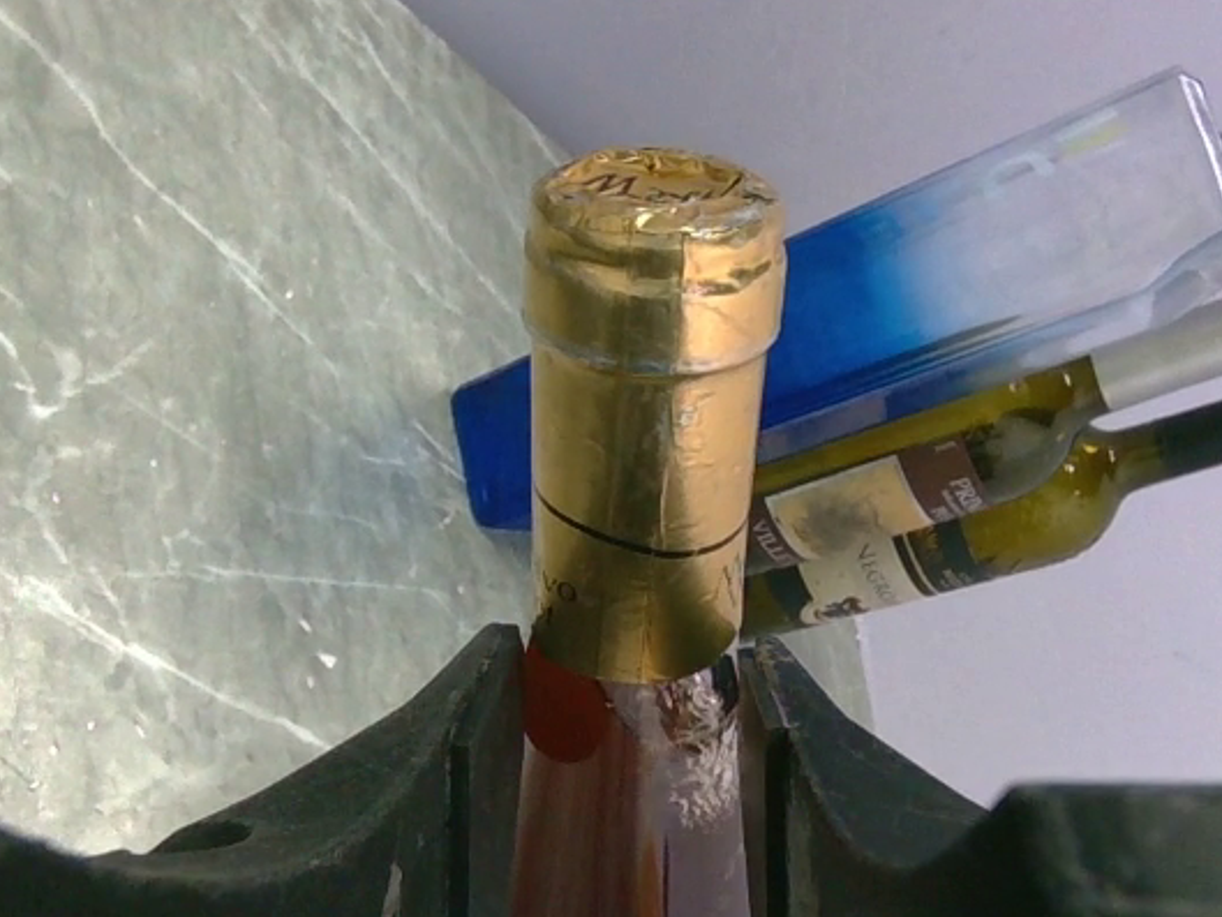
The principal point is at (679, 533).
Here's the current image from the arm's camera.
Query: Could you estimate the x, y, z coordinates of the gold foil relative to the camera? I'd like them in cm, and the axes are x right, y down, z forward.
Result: (-0.2, -3.1, 10.1)
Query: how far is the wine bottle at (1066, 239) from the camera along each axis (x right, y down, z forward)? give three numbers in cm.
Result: (11.2, -8.5, 28.9)
